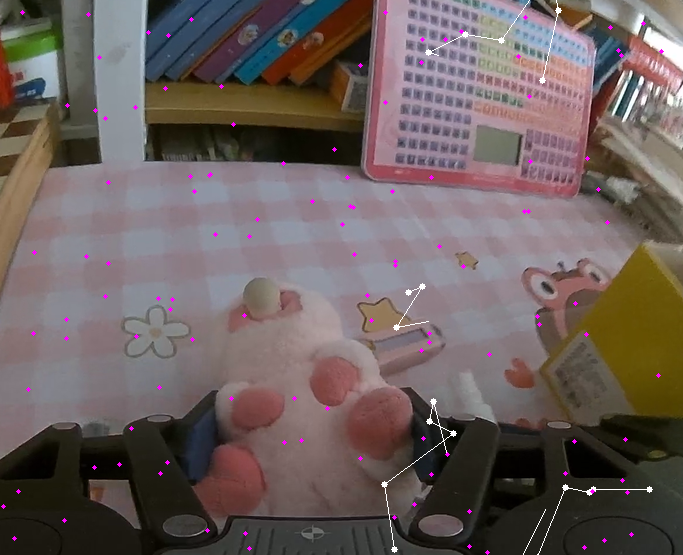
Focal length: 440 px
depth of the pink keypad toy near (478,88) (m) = 0.403
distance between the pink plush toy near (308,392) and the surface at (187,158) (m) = 0.327
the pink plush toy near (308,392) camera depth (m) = 0.123
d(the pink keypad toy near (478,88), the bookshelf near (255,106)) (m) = 0.224
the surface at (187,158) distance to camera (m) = 0.383
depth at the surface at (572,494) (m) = 0.063
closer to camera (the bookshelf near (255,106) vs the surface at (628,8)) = bookshelf near (255,106)
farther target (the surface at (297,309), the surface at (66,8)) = surface at (66,8)
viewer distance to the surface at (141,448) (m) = 0.079
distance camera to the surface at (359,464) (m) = 0.111
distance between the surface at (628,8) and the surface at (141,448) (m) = 1.063
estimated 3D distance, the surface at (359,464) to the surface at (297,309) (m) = 0.057
